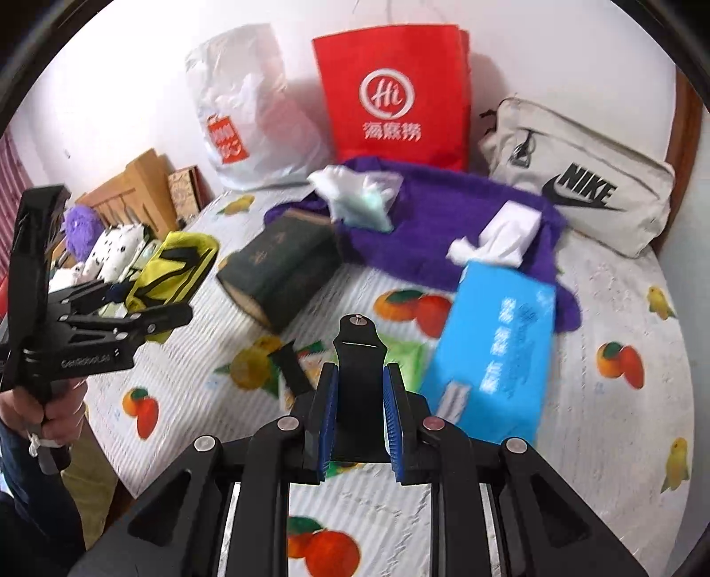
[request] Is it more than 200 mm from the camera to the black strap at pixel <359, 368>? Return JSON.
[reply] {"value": false}
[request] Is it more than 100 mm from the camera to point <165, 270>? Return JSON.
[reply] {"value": true}
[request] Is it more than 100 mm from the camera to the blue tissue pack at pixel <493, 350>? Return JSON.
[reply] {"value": true}
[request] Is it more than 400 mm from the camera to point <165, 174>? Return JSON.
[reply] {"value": true}
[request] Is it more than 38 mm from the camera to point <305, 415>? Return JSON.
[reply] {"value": true}
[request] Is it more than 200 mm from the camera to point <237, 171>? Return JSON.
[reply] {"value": true}
